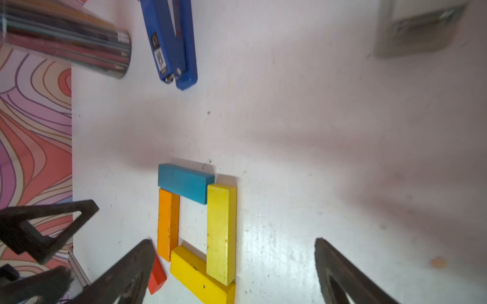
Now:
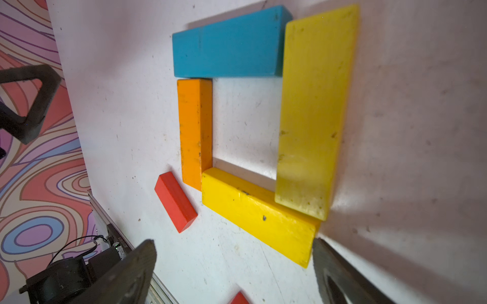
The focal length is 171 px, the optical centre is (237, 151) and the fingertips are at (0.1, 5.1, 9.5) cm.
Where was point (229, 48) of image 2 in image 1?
[185, 185]
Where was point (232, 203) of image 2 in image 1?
[187, 274]
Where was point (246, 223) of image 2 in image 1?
[194, 288]
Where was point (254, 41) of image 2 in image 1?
[195, 187]
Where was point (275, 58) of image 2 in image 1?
[204, 198]
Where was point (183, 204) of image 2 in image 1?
[156, 270]
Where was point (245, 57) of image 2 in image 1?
[192, 192]
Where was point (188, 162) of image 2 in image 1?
[161, 240]
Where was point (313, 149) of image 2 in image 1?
[220, 246]
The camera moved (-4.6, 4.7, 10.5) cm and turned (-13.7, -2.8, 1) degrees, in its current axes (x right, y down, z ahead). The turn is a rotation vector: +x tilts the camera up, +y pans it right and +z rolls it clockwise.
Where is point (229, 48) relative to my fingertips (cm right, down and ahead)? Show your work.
Same point in image 1: (185, 185)
Lens distortion: small, but non-square pixels can throw off triangulation
Depth by eye ≈ 10.4 cm
Right of the camera ≈ -0.5 cm
Down from the camera ≈ -5.9 cm
From the fingertips = (right, down, depth) - fingertips = (-0.5, -5.9, 10.4) - (0.1, 5.1, 9.5) = (-0.6, -11.0, 0.9) cm
Between the fingers? no
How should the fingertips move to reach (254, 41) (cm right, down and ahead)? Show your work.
Same point in image 1: (195, 187)
Lens distortion: small, but non-square pixels can throw off triangulation
Depth by eye ≈ 9.4 cm
Right of the camera ≈ 0.9 cm
Down from the camera ≈ -5.7 cm
From the fingertips = (right, down, depth) - fingertips = (0.9, -5.7, 9.4) - (0.1, 5.1, 9.5) = (0.8, -10.8, -0.1) cm
Between the fingers? no
